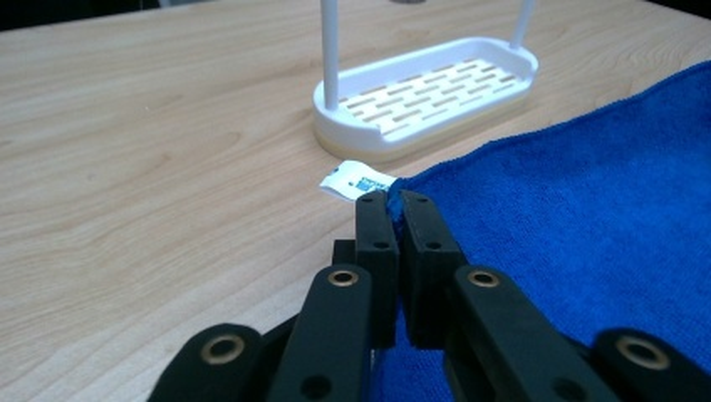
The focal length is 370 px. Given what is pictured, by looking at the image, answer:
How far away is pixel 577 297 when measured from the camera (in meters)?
0.152

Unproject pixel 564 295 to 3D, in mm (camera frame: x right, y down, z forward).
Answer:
(87, 40, 152)

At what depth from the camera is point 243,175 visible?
0.659 ft

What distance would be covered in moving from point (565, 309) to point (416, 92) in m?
0.158

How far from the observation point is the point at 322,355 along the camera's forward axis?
52mm

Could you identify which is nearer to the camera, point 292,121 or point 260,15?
point 292,121

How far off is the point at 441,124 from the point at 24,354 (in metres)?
0.217

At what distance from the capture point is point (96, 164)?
0.203m

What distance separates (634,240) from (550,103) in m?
0.128

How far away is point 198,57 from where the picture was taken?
29.3 cm

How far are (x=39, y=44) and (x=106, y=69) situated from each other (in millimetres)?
81

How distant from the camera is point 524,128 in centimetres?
24.1

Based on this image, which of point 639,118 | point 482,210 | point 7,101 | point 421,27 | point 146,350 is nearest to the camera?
point 146,350

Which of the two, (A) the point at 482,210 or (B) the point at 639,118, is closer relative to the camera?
(A) the point at 482,210

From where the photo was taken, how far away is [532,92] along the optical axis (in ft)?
0.900

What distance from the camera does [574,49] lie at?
0.332 m

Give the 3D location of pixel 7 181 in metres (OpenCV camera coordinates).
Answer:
(-0.184, -0.011, 0.191)
